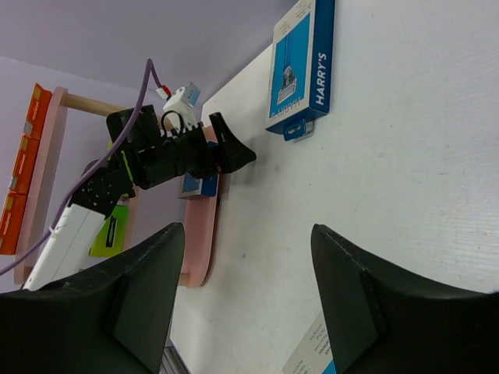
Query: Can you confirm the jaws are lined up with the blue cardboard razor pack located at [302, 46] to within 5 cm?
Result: no
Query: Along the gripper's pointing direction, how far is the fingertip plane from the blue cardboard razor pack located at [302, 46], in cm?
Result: 35
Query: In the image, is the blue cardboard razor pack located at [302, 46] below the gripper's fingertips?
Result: no
